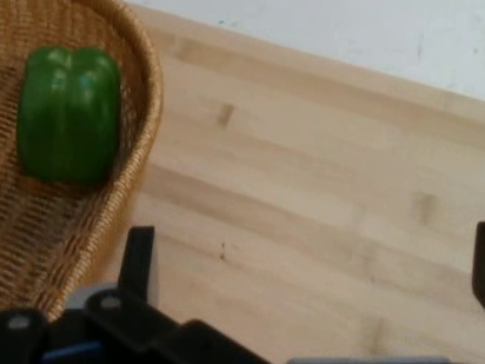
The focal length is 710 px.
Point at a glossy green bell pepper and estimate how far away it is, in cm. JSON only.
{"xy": [70, 98], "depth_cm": 44.2}
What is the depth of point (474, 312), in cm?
43.8
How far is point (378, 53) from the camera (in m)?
0.571
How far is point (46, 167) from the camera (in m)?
0.465
